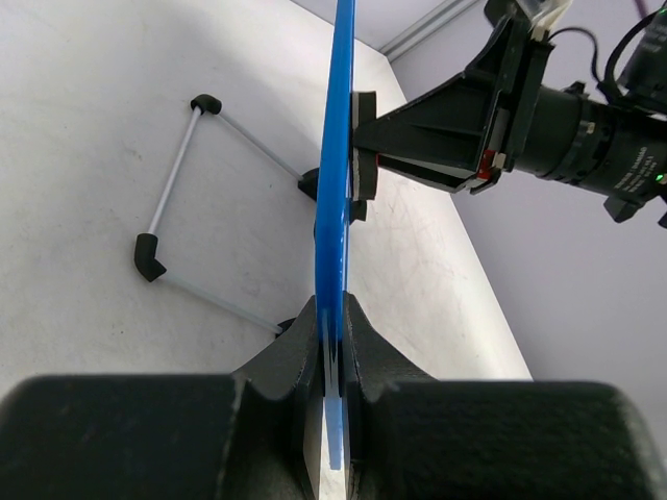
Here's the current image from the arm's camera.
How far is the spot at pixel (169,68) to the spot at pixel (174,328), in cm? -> Taking depth into account, the spot at pixel (169,68) and the spot at pixel (174,328) are 19.9 centimetres apart.
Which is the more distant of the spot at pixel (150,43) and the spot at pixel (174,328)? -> Of the pair the spot at pixel (150,43) and the spot at pixel (174,328), the one farther out is the spot at pixel (150,43).
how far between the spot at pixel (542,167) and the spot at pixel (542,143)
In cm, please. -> Straight-line distance, the spot at pixel (542,167) to the spot at pixel (542,143): 1.9 centimetres.
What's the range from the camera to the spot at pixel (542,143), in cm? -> From where the picture was taken, the spot at pixel (542,143) is about 25.6 centimetres away.
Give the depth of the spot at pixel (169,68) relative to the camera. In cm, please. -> In this image, the depth of the spot at pixel (169,68) is roughly 30.1 centimetres.
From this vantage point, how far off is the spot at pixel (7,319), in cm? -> The camera's distance to the spot at pixel (7,319) comes out to 16.8 centimetres.
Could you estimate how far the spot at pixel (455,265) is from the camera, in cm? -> The z-distance from the camera to the spot at pixel (455,265) is 63.7 centimetres.
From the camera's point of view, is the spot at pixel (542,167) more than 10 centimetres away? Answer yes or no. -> yes
